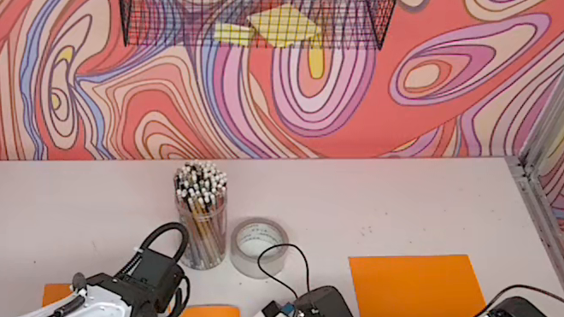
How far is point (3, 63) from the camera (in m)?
1.098
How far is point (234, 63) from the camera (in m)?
1.113
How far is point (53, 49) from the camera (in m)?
1.081
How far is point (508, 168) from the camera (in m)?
1.233
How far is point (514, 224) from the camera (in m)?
1.149
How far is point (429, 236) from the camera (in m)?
1.123
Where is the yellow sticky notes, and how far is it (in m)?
(283, 23), 0.933 m
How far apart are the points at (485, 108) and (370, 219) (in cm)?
32.4
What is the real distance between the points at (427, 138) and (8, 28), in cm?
81.5
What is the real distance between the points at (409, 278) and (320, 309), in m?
0.333
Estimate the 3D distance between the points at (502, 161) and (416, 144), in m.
0.171
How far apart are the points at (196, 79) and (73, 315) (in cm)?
64.3
